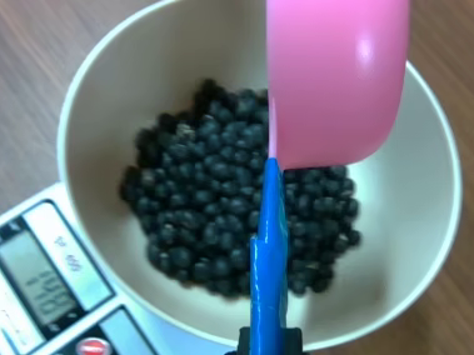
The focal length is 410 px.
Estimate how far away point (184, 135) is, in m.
0.211
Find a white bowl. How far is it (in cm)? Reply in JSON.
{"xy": [188, 41], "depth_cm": 20.1}
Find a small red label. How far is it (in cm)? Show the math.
Position in the image: (93, 348)
Edges: (76, 349), (110, 349)
Size in the image = 110 - 76 = 34 px
True size ≈ 1.7 cm
Depth = focal length * true size / size in the image = 410 * 1.7 / 34 = 20.5 cm
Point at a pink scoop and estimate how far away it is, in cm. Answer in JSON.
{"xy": [338, 39], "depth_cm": 10.6}
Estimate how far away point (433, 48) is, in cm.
35.0
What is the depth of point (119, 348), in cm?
20.6
